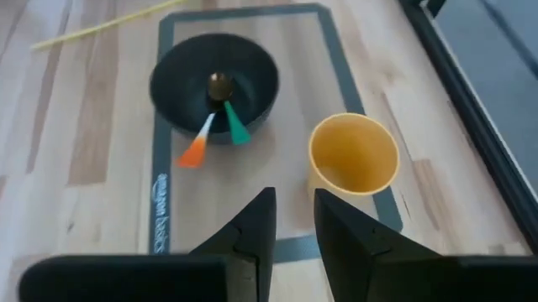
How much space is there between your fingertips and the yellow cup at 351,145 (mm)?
199 millimetres
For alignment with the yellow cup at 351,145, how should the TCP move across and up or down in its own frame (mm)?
right 75 millimetres / down 39 millimetres
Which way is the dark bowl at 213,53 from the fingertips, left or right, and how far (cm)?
left 8.5 centimetres
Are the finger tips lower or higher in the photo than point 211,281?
higher
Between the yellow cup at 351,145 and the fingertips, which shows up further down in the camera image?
the fingertips
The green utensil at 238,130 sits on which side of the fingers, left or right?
left
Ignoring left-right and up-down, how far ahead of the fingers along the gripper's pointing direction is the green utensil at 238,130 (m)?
0.167 metres
